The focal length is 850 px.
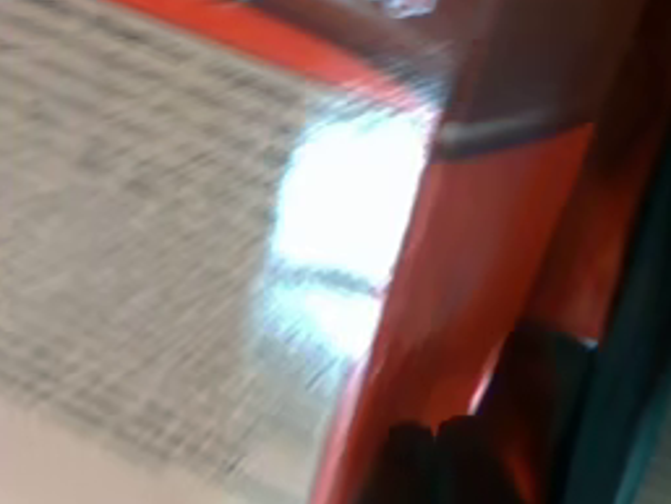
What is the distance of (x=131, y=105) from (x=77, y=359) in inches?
1.37

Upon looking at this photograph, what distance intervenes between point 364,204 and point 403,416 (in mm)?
30

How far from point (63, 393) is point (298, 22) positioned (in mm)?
59

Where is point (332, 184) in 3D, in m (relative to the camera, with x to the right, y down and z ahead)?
(0.000, -0.007, 0.087)

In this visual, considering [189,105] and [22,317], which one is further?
[22,317]

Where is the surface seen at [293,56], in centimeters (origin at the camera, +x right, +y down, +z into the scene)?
(-0.4, -1.9, 8.3)

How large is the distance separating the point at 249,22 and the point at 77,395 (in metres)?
0.055

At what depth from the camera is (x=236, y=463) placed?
105 millimetres

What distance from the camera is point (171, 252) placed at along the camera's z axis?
0.321 feet

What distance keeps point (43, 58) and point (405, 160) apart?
0.138ft

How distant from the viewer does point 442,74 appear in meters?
0.080

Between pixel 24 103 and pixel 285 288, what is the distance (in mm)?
36

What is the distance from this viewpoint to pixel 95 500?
117 mm

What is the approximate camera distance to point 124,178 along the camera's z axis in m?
0.096

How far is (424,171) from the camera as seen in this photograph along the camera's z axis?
84mm

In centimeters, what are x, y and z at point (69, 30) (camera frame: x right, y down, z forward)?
(-2.8, -2.4, 9.2)

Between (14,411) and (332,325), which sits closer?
(332,325)

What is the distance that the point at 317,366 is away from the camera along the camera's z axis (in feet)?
0.314

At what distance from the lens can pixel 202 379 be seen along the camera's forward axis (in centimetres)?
10.2

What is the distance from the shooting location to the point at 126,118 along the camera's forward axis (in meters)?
0.093
